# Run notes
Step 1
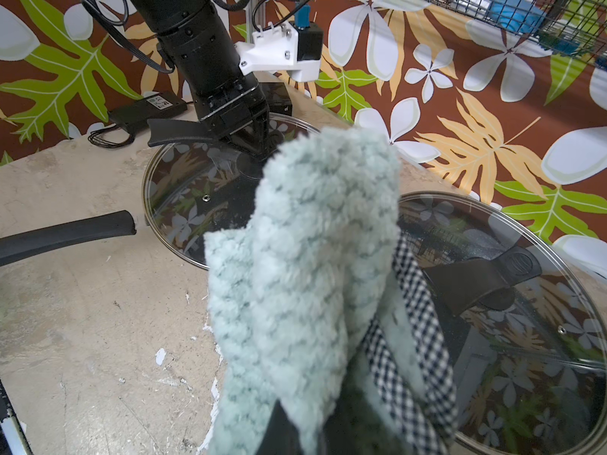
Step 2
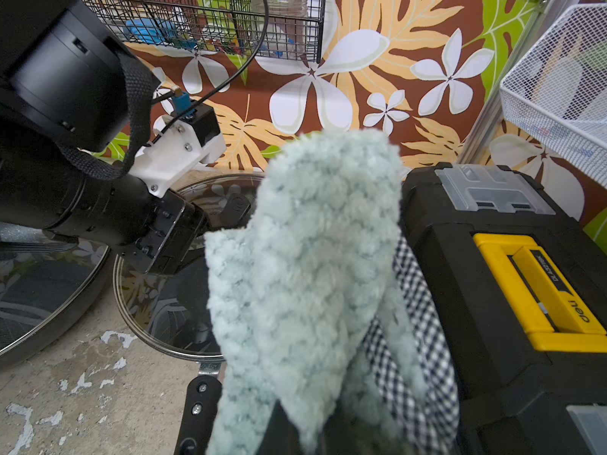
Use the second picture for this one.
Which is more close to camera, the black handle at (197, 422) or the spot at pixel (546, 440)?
Pretty sure it's the black handle at (197, 422).
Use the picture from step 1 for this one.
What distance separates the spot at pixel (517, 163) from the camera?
The depth is 49.2 centimetres.
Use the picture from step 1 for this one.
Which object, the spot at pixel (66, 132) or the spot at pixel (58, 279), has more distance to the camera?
That's the spot at pixel (66, 132).
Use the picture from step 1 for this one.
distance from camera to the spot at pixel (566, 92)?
Looks like 39.9 centimetres.
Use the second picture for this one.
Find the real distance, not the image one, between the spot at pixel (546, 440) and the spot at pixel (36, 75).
Roughly 36.4 centimetres in a straight line.
